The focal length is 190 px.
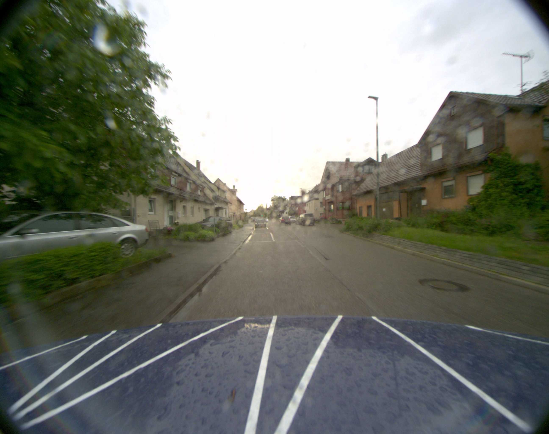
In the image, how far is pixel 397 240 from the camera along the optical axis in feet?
29.0

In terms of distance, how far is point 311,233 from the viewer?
1727 cm

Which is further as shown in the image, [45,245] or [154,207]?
[154,207]

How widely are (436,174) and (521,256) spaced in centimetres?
1007

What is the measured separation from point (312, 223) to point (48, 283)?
29.0 meters

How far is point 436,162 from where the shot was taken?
13.3 meters

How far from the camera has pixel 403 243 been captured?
8.16 m

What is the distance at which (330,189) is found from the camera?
34.5 m

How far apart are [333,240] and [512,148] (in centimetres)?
1002

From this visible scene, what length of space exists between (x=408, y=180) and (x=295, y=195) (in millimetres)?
64916

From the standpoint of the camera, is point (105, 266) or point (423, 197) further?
point (423, 197)

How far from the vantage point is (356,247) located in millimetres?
9484

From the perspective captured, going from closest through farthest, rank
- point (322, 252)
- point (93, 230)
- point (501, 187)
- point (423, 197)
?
point (93, 230) → point (322, 252) → point (501, 187) → point (423, 197)

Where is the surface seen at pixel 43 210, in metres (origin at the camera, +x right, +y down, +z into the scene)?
(-7.75, -0.28, 6.44)

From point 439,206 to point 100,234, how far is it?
17.9 m

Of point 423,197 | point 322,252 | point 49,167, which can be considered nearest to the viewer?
point 49,167

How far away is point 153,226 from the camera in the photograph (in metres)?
11.9

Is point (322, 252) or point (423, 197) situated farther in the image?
point (423, 197)

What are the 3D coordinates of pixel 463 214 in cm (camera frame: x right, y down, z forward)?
(1048, -24, 1072)

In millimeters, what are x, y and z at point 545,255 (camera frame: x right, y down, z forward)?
(7224, 966, 5158)

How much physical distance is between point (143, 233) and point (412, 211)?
18.2 metres

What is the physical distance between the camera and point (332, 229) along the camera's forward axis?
812 inches

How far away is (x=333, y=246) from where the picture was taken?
10041 mm
